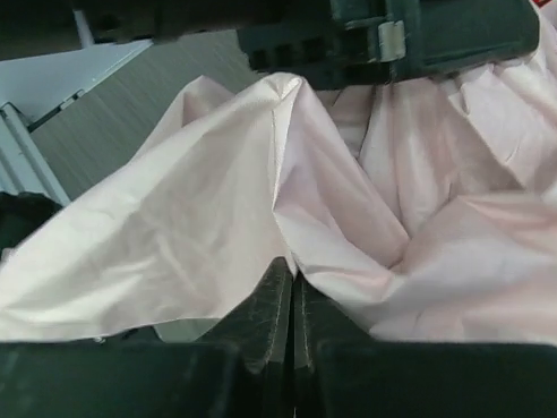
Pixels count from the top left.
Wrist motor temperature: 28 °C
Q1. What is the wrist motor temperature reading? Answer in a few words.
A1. 28 °C

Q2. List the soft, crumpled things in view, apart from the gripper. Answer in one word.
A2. Cloth

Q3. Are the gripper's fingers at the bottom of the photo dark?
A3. Yes, they are dark.

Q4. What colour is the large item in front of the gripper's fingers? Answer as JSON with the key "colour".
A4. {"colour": "pale pink"}

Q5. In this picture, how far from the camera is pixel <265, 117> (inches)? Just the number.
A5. 5.2

